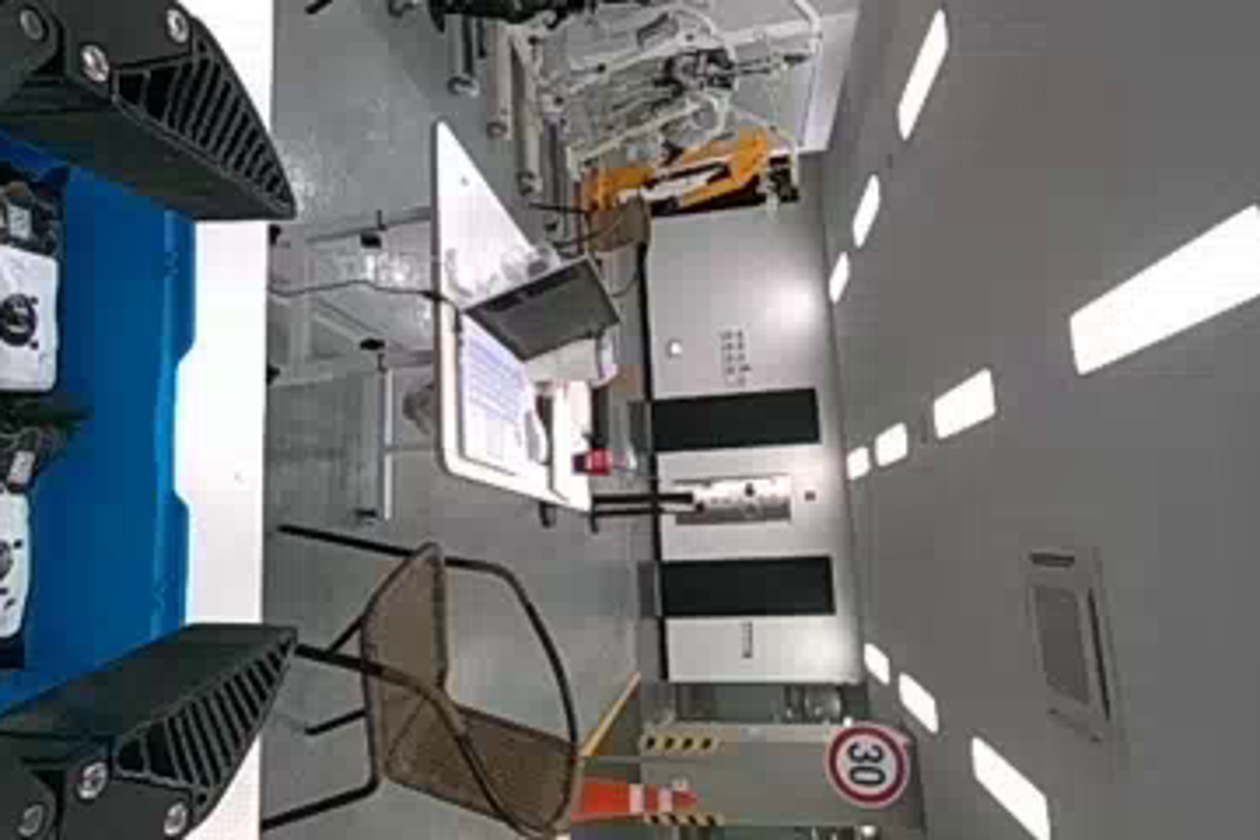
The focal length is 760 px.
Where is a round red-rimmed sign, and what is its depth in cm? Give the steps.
Pixel: (869, 768)
Edge pixels: (827, 766), (908, 766)
Size in the image = 908 − 827 = 81 px
Actual size ≈ 45.8 cm
Distance = focal length × actual size / size in the image = 760 × 45.8 / 81 = 429.7 cm
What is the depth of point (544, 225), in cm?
512.1
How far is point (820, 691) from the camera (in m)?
8.68
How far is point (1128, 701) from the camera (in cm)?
326.6
